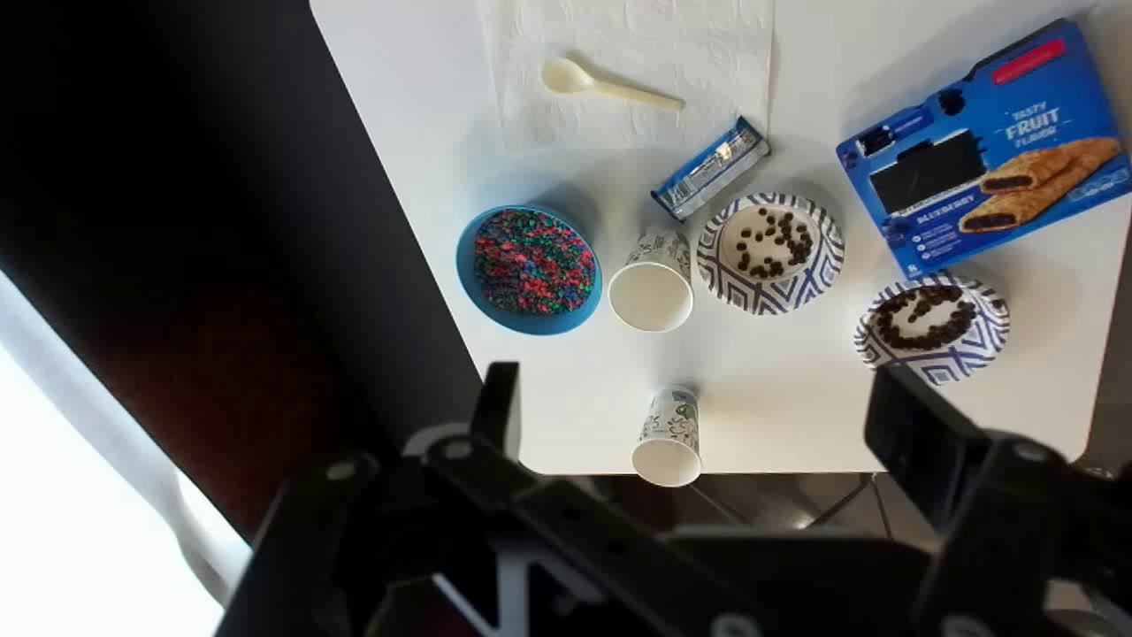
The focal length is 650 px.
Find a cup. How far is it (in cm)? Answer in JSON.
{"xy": [666, 452], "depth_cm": 84.4}
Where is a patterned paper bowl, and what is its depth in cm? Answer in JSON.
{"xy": [944, 364], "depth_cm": 73.3}
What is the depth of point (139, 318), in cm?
106.6
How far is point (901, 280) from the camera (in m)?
0.705
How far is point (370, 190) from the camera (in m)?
1.169
